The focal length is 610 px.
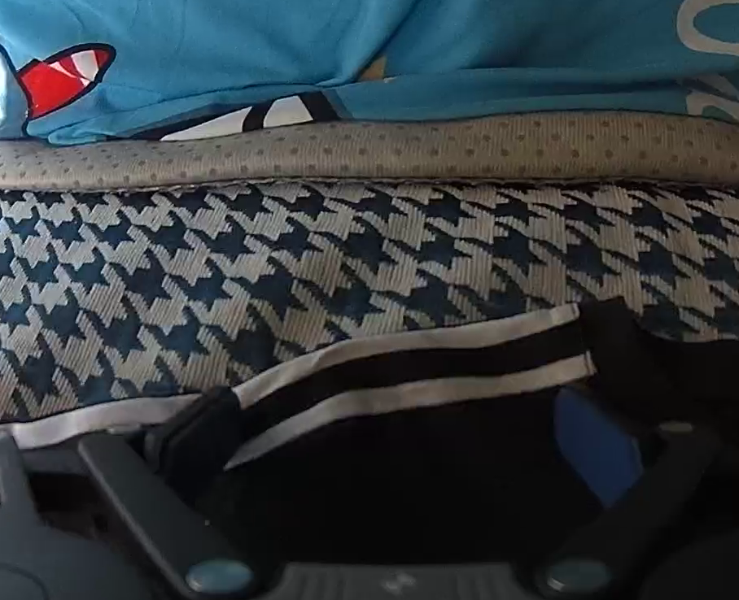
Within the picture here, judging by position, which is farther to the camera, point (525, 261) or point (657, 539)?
point (525, 261)

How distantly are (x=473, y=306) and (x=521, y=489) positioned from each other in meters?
0.06

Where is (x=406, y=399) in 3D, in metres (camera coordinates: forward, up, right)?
(0.155, -0.026, 0.009)

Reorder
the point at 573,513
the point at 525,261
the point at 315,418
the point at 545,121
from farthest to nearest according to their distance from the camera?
1. the point at 545,121
2. the point at 525,261
3. the point at 315,418
4. the point at 573,513

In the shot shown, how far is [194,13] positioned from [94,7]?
5.5 cm

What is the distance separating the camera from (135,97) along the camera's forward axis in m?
0.25

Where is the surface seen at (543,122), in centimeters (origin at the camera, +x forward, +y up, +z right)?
(21.1, 6.5, 6.4)

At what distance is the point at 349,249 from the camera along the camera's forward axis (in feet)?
0.65

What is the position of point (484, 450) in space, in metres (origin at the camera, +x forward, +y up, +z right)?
(0.143, -0.037, 0.028)

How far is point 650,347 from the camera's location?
151 millimetres

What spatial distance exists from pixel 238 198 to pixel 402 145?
6.5 centimetres

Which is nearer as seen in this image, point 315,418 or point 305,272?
point 315,418

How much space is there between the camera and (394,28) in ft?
0.74

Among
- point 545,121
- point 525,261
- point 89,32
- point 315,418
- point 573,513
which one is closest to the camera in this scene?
point 573,513

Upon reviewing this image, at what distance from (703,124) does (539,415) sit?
14.1cm

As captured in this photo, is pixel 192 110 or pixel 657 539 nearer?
pixel 657 539

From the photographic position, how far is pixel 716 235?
0.19 metres

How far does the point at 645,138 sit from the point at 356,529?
6.62 inches

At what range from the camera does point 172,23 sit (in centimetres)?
23.9

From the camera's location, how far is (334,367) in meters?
0.16

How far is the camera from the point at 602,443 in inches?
4.16

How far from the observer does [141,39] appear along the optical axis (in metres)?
0.24
